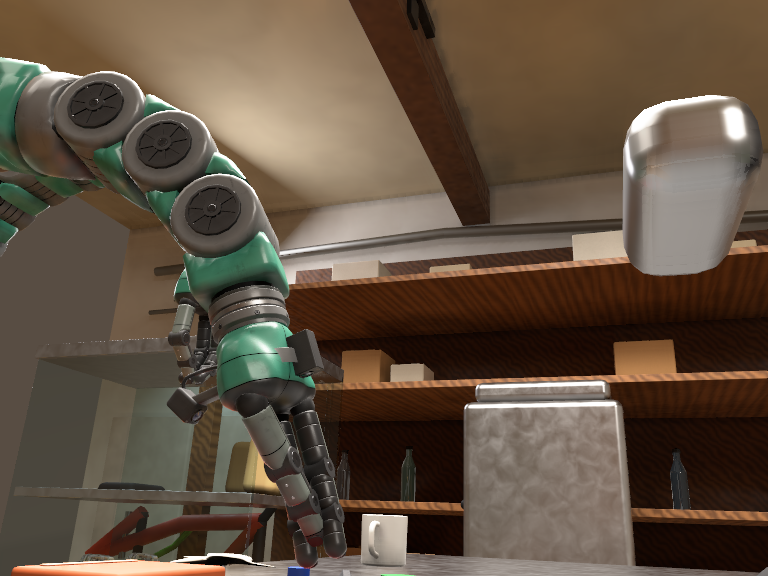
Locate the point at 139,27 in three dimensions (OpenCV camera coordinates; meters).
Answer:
(-1.143, -1.218, 3.100)

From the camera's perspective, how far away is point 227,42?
317.3 centimetres

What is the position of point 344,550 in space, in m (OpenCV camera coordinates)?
(-0.028, 0.185, 0.468)

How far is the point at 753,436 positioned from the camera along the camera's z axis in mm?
3190

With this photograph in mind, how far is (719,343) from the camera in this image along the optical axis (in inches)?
132.94

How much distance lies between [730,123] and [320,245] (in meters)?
4.28

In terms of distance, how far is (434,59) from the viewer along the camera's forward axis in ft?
10.06

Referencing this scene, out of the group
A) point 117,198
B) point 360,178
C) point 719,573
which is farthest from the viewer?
point 117,198

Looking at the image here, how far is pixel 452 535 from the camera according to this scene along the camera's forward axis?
347.8 centimetres

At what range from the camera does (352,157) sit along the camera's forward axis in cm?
412.1

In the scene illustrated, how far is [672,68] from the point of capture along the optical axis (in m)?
3.22

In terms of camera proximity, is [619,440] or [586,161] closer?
[619,440]

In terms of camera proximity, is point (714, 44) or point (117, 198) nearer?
point (714, 44)

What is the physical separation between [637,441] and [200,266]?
3275 mm

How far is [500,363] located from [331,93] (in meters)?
1.74

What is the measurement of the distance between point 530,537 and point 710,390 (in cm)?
105.9

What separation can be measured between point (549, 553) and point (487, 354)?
1667 mm

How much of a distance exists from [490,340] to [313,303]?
1050mm

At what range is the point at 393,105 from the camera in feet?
11.80

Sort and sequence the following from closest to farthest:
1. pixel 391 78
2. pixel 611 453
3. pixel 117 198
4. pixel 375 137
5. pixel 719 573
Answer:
pixel 719 573, pixel 611 453, pixel 391 78, pixel 375 137, pixel 117 198

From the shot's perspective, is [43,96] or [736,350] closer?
[43,96]

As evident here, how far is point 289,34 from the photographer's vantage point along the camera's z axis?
310.5 cm

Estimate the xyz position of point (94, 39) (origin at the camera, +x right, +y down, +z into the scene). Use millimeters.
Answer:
(-1393, -1196, 3190)
